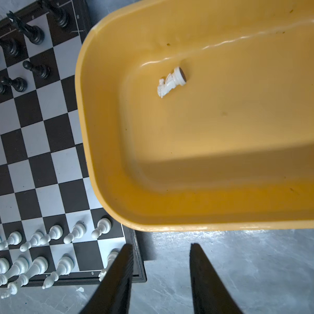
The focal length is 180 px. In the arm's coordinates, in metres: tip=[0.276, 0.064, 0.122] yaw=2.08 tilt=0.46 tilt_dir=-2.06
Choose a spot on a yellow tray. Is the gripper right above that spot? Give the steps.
Yellow tray: at (105, 190)
Where the gripper would land: (177, 208)
Offset right in the image: about -0.061 m
Offset up in the image: about 0.014 m
Image right, in the arm's axes = (cos(yaw), sin(yaw)) = (cos(2.08), sin(2.08)) = (-0.487, 0.873)
Image up, in the arm's axes = (-sin(yaw), cos(yaw)) = (-0.873, -0.487)
Move = offset right * image right + offset up * image up = -0.061 * (-0.487, 0.873) + 0.014 * (-0.873, -0.487) = (0.017, -0.060) m
Goal = tip + move = (0.276, 0.064) + (0.017, -0.060) = (0.293, 0.004) m
Length of the move = sqrt(0.017^2 + (-0.060)^2) = 0.062 m
Lined up (within 0.02 m)? 0.062 >= 0.02, so no
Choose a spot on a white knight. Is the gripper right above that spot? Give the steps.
White knight: at (170, 84)
Where the gripper would land: (177, 208)
Offset right in the image: about -0.012 m
Offset up in the image: about 0.108 m
Image right, in the arm's axes = (cos(yaw), sin(yaw)) = (cos(2.08), sin(2.08)) = (-0.487, 0.873)
Image up, in the arm's axes = (-sin(yaw), cos(yaw)) = (-0.873, -0.487)
Move = offset right * image right + offset up * image up = -0.012 * (-0.487, 0.873) + 0.108 * (-0.873, -0.487) = (-0.088, -0.063) m
Goal = tip + move = (0.276, 0.064) + (-0.088, -0.063) = (0.188, 0.001) m
Length of the move = sqrt((-0.088)^2 + (-0.063)^2) = 0.108 m
Lined up (within 0.02 m)? 0.108 >= 0.02, so no
